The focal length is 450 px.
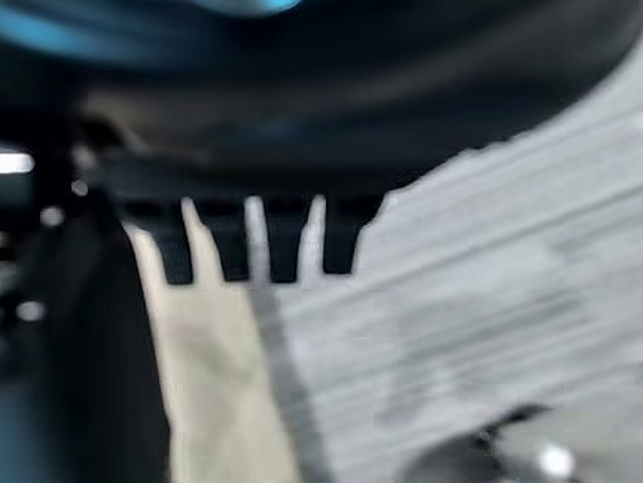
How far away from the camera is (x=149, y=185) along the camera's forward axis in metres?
0.07

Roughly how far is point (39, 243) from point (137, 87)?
2.6cm

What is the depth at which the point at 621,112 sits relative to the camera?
2.373ft

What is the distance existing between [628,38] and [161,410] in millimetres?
105

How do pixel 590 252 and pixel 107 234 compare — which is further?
pixel 590 252

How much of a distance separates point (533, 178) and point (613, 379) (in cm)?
29.6

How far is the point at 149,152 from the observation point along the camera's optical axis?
0.06 meters

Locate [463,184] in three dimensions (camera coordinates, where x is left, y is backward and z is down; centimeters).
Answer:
(-21.7, -72.9, -8.6)

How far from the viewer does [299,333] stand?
666 mm

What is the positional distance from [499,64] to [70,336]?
70mm

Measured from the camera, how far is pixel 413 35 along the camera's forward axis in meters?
0.05

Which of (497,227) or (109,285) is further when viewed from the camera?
(497,227)

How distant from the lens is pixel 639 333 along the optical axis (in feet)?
1.94

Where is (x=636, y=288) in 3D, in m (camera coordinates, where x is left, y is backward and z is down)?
(-0.403, -0.617, 0.063)

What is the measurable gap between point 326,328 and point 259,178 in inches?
23.89

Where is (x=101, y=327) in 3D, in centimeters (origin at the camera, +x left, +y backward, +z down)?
(3.7, -7.1, 1.4)

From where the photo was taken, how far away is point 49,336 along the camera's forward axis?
0.06 meters

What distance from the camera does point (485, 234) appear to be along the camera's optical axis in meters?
0.69

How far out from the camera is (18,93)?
0.169 ft

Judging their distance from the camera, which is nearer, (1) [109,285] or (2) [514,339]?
(1) [109,285]

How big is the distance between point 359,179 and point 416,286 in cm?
62.0
